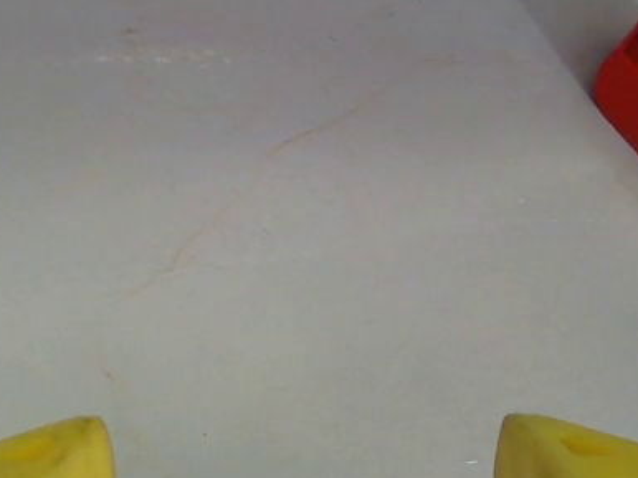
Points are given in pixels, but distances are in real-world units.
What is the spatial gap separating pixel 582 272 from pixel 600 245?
0.035 feet

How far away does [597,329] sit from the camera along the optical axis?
0.590 feet

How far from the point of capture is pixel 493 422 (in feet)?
0.53

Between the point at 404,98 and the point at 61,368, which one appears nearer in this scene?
the point at 61,368

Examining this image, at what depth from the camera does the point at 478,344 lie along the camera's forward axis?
166mm

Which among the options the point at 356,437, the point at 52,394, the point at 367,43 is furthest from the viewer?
the point at 367,43

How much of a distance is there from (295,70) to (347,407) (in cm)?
8.3

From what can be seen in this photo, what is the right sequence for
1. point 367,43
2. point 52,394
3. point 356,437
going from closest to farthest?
1. point 52,394
2. point 356,437
3. point 367,43

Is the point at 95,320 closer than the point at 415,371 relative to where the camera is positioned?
Yes

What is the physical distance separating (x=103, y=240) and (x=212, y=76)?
0.05 meters

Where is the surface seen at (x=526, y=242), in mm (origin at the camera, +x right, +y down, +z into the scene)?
(56, 1, 178)

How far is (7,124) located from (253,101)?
5.6cm

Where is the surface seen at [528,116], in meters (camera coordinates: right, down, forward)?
(0.060, -0.035, 0.187)

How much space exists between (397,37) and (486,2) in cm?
3.5

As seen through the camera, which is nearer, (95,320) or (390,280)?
(95,320)

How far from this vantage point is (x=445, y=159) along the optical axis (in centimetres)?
17.4

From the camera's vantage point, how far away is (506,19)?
0.631 ft

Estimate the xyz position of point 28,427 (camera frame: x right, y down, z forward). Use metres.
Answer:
(-0.057, 0.037, 0.126)

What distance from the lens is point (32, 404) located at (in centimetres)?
12.7

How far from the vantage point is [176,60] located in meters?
0.15

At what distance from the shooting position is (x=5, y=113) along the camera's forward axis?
136mm

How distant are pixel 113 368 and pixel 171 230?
0.03 meters

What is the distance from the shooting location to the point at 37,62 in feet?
0.46
